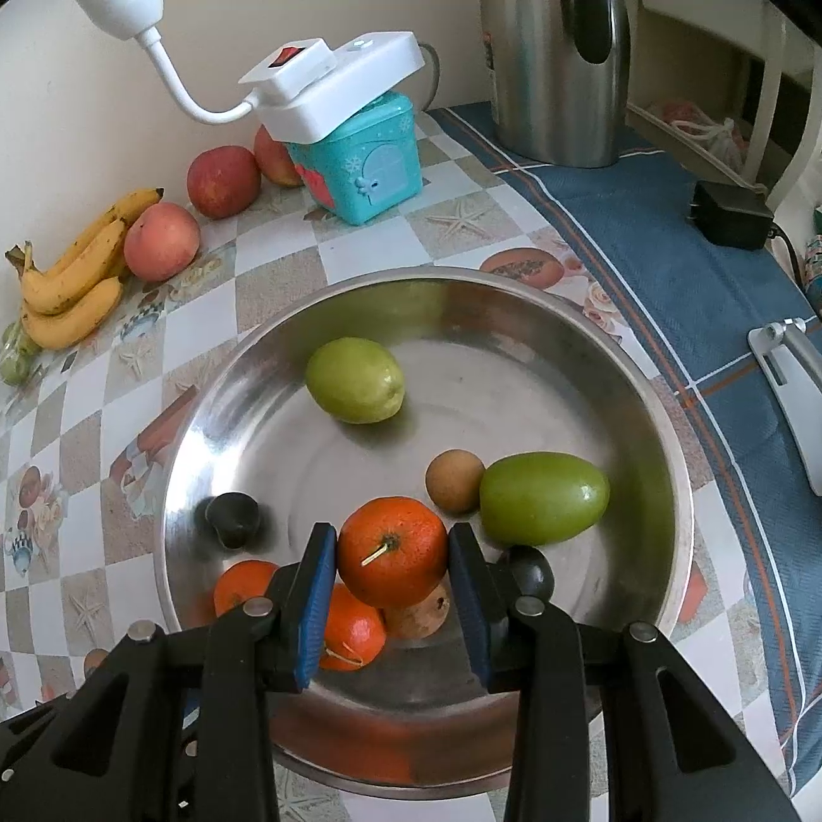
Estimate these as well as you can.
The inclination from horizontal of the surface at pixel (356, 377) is 19°.
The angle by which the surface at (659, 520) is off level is 66°.
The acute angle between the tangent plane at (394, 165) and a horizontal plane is 88°.
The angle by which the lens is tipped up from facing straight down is 27°.
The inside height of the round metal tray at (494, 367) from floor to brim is 1.3 inches.
